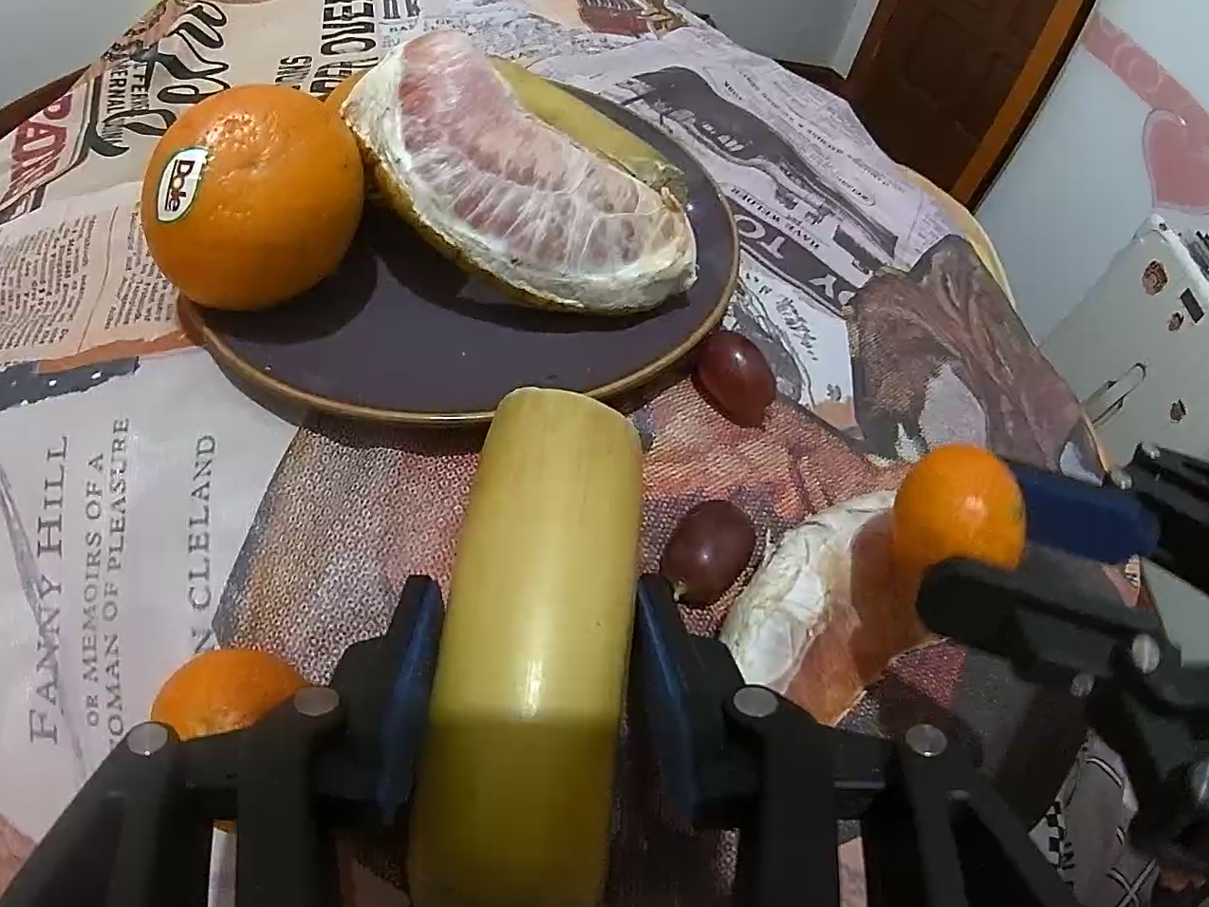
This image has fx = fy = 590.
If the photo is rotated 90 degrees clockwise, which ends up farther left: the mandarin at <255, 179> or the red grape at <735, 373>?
The red grape
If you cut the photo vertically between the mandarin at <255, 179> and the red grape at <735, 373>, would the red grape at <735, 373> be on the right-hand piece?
Yes
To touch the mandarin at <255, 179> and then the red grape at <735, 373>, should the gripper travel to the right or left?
Right
